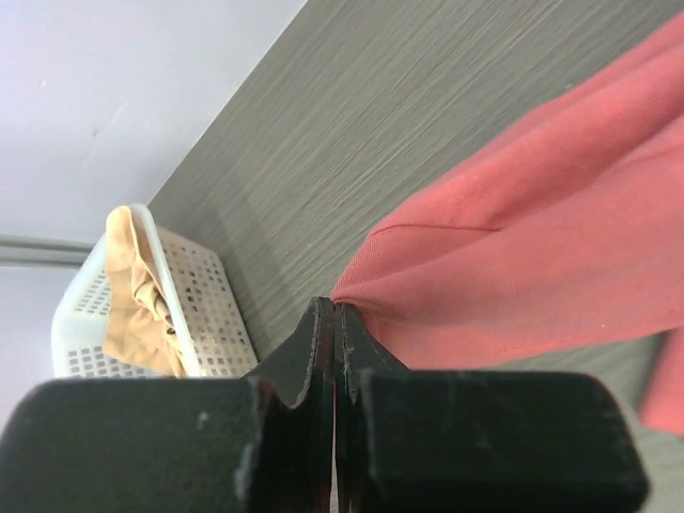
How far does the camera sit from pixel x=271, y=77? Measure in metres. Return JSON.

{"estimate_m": 0.459}

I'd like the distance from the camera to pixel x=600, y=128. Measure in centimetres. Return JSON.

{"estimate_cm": 23.7}

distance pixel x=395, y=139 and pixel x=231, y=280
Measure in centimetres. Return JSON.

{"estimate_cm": 24.2}

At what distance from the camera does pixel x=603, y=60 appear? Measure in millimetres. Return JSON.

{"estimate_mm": 272}

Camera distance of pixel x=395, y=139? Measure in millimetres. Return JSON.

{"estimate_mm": 361}

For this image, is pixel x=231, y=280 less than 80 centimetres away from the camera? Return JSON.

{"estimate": true}

